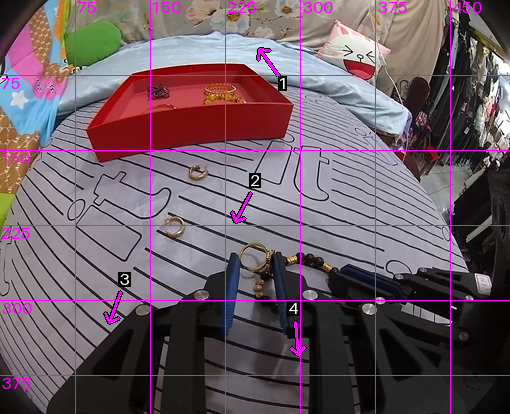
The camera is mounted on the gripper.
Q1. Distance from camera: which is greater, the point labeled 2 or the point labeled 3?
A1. point labeled 2

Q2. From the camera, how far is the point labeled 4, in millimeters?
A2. 102

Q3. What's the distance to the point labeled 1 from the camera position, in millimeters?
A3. 624

